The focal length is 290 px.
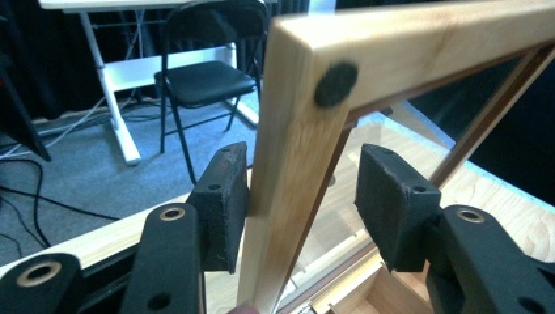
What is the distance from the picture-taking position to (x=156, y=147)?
157.0 cm

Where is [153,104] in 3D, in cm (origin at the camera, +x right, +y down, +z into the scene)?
(-86.2, -37.1, 197.2)

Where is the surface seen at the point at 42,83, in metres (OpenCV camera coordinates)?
(-1.321, -0.417, 1.583)

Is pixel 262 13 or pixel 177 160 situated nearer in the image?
pixel 262 13

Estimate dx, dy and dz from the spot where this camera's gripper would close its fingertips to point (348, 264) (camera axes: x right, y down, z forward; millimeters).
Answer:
(54, 89, 139)

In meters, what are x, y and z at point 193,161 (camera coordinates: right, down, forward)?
(-0.431, 0.022, 1.447)

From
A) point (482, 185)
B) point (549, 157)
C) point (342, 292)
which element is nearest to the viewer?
point (342, 292)

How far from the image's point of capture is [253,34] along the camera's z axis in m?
1.115

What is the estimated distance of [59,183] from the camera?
1314 mm

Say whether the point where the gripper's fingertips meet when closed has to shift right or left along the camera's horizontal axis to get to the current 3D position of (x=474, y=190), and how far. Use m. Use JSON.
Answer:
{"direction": "right", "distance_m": 0.322}

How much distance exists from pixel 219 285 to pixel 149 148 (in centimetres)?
139.8

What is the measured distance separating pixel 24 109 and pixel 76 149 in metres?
0.465

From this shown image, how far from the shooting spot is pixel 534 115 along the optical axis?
95.3 centimetres

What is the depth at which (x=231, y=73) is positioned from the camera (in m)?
1.296

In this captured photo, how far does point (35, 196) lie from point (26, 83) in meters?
0.761

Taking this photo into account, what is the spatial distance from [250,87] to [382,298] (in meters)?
1.076

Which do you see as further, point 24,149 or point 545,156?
point 24,149

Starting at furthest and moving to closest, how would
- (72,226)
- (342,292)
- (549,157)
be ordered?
(72,226) → (549,157) → (342,292)

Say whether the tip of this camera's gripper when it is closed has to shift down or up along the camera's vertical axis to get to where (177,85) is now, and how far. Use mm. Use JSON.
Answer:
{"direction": "up", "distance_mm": 302}

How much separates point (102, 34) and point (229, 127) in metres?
0.831

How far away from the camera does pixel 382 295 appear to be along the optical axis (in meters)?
0.282

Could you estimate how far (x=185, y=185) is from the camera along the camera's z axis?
134.2 centimetres

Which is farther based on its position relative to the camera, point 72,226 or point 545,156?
point 72,226

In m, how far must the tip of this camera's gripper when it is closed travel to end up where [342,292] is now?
0.178

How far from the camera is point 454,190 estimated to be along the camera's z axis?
472mm

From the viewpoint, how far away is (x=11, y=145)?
1.513m

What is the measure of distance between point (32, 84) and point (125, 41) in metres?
0.578
